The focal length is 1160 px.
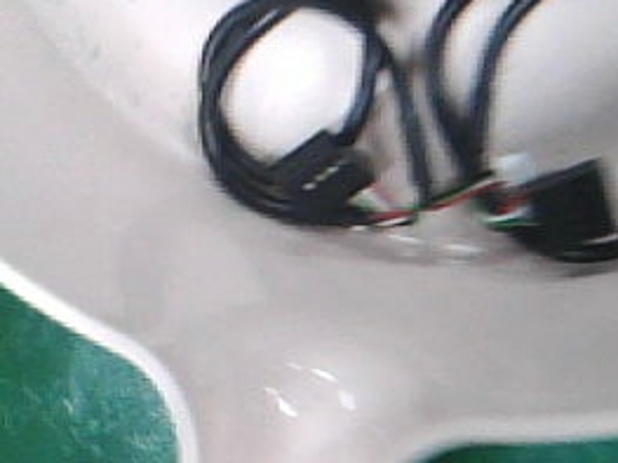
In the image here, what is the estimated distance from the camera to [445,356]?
18.3cm

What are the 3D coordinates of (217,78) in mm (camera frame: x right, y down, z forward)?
(-18, -29, 228)

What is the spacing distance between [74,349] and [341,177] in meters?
0.08

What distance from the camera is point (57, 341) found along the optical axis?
258 mm

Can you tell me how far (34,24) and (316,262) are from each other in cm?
7.5

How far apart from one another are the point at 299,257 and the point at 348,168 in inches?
0.76

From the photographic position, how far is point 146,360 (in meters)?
0.18

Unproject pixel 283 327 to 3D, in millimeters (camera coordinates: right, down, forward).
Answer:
(-4, 16, 188)

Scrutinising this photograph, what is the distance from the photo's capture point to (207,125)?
228 millimetres

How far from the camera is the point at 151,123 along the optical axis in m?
0.24

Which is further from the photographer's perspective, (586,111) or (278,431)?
(586,111)

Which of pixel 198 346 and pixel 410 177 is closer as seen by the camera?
pixel 198 346

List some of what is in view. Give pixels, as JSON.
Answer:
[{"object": "black cables", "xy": [487, 43]}]

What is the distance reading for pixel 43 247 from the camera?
19.3 centimetres

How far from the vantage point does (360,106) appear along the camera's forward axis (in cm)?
21.6

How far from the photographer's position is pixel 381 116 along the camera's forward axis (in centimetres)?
21.7

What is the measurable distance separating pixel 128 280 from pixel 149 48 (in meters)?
0.06

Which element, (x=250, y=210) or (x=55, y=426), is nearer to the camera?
(x=250, y=210)
